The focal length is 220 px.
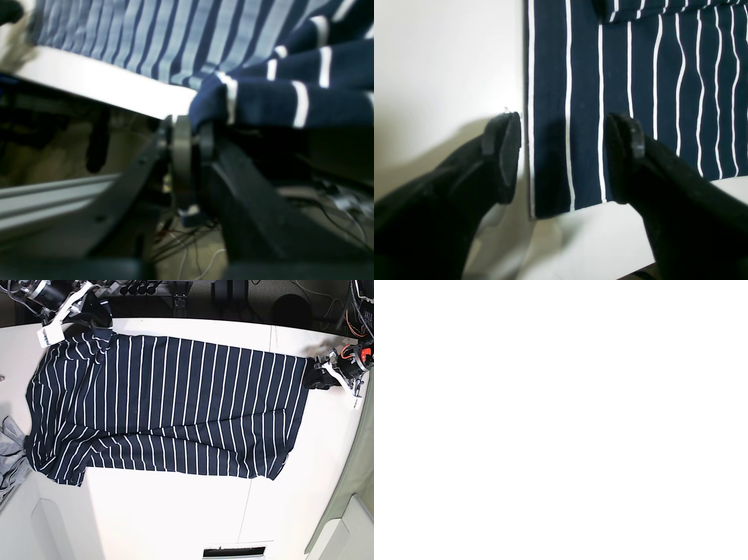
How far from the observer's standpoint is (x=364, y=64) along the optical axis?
0.16m

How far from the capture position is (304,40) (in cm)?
18.1

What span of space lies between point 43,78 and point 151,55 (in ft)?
0.82

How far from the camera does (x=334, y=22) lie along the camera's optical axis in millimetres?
175

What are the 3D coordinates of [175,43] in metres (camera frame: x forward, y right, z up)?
(0.258, -0.013, 0.112)

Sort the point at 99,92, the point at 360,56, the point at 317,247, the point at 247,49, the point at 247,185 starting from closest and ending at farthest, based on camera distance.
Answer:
the point at 317,247 → the point at 247,185 → the point at 360,56 → the point at 247,49 → the point at 99,92

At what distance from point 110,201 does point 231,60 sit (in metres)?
0.20

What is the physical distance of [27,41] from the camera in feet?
1.41

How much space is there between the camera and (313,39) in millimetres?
179

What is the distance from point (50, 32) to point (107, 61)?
0.17 metres

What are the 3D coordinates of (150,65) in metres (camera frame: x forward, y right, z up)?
(0.275, -0.045, 0.091)

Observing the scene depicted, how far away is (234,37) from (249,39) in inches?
0.61

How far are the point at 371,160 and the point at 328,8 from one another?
0.419ft

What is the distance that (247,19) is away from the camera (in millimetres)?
218

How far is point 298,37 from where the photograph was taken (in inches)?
7.18

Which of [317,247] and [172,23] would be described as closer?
[317,247]

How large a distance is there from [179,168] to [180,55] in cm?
19.3

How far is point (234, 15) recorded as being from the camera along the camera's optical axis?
0.734 feet

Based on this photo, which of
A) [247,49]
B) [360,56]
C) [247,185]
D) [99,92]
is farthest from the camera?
[99,92]

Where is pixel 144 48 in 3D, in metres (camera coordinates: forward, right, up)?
(0.281, -0.054, 0.114)

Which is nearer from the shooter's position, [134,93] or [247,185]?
[247,185]

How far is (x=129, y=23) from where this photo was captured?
296mm

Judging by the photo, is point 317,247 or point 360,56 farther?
point 360,56
